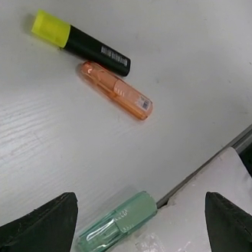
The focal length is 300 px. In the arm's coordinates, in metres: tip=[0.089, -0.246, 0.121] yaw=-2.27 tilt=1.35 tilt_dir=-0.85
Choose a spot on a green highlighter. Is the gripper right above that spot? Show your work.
Green highlighter: pixel (116, 222)
Where the gripper would land: (60, 235)
Offset right in the picture ≈ 0.045 m
Offset up in the picture ≈ 0.015 m
Picture right, in the arm's axes = (cos(yaw), sin(yaw)) = (cos(-2.27), sin(-2.27)) = (-0.644, -0.765)
Picture up, in the arm's axes = (-sin(yaw), cos(yaw)) = (0.765, -0.644)
Move = offset right · picture right + offset up · picture up = 0.045 · (-0.644, -0.765) + 0.015 · (0.765, -0.644) = (-0.018, -0.044) m
New position = tip + move = (0.089, -0.246) + (-0.018, -0.044) = (0.071, -0.290) m
Length of the move = √((-0.018)² + (-0.044)²) = 0.048 m
Lined up (within 0.02 m)? 0.048 ≥ 0.02, so no
